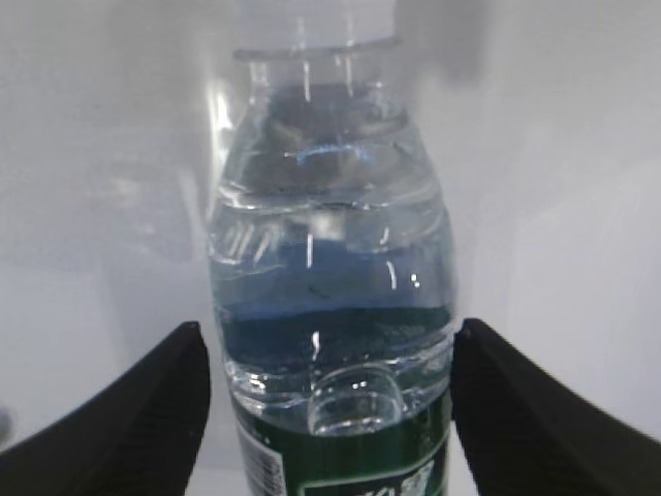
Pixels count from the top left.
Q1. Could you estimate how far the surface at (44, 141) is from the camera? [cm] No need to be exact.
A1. Roughly 13 centimetres

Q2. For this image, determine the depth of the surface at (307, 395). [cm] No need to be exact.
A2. Roughly 11 centimetres

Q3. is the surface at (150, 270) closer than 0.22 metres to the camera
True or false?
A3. True

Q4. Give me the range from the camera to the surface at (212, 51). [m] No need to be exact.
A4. Roughly 0.13 metres

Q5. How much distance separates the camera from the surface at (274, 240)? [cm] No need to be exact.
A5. Roughly 14 centimetres

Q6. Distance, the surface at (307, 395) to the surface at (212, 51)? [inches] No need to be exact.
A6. Roughly 3 inches

